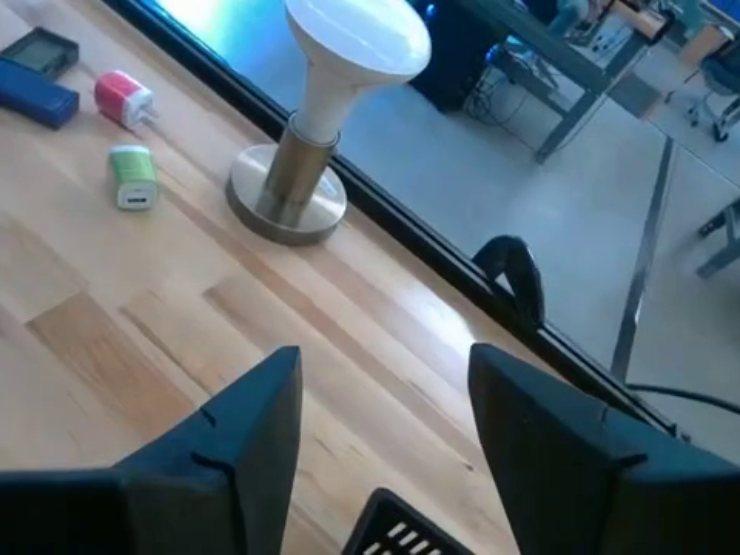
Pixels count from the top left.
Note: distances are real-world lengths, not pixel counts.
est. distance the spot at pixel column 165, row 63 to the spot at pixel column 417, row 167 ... 194.7 centimetres.
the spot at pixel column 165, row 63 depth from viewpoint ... 47.1 centimetres.
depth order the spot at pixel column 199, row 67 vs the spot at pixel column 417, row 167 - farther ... The spot at pixel column 417, row 167.
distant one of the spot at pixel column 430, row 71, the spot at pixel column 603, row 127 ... The spot at pixel column 603, row 127.
